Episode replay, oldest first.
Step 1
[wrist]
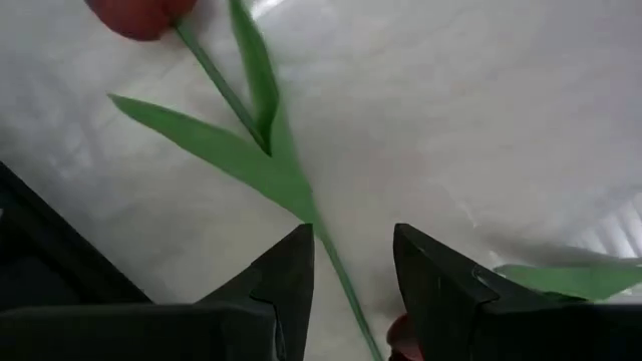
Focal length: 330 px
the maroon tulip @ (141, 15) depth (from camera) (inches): 4.6
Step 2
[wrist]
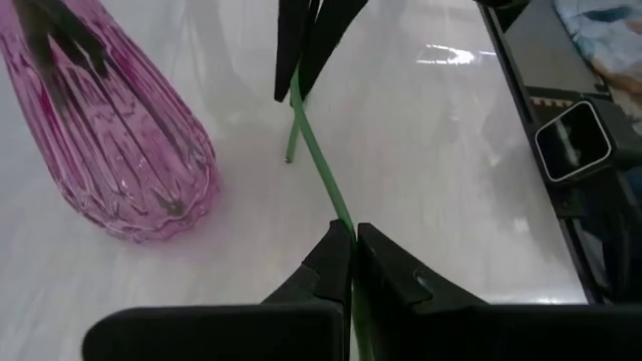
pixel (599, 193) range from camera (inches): 7.8
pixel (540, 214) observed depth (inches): 9.1
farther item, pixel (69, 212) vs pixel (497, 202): pixel (497, 202)
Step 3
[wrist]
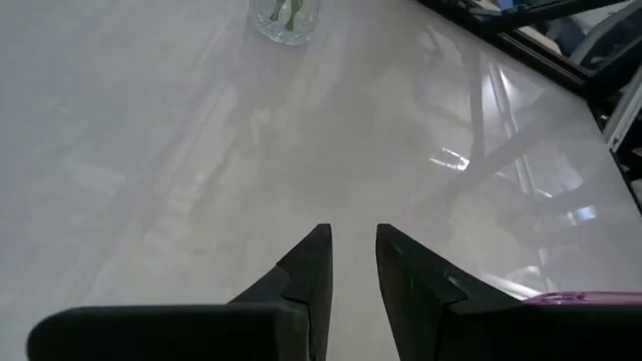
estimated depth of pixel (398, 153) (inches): 11.3
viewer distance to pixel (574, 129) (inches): 18.8
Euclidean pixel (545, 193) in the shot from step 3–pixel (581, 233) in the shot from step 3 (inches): 2.2
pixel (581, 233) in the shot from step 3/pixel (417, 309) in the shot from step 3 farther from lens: pixel (581, 233) in the shot from step 3
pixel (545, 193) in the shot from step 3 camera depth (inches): 13.9
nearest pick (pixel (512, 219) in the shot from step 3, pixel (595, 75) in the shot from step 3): pixel (512, 219) in the shot from step 3
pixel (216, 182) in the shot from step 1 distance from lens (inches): 6.6
